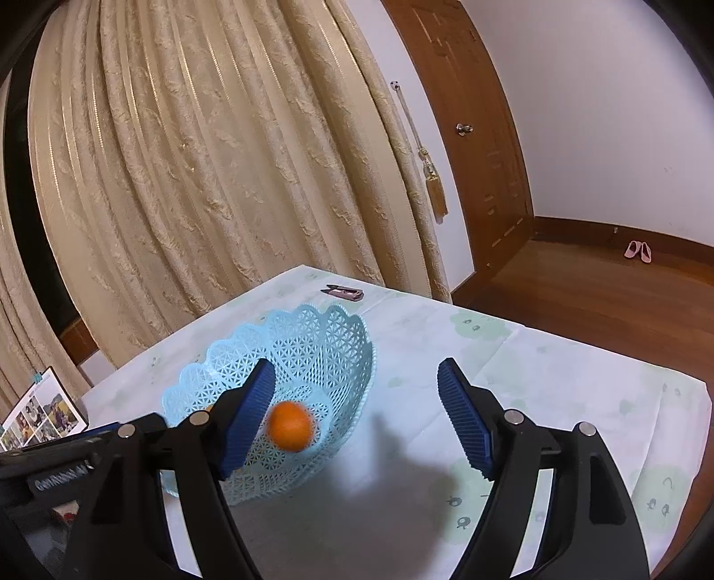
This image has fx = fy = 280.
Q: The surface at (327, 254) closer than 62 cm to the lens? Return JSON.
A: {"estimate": false}
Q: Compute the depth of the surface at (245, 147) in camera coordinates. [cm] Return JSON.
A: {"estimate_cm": 69.3}
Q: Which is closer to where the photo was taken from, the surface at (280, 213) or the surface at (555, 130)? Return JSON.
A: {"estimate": "surface at (280, 213)"}
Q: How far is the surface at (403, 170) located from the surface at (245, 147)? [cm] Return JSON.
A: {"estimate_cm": 52.7}
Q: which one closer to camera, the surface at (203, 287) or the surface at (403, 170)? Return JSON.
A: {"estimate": "surface at (203, 287)"}
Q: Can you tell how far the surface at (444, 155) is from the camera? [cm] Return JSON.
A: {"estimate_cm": 119.8}
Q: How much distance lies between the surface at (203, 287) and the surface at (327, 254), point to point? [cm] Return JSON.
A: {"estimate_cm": 39.9}
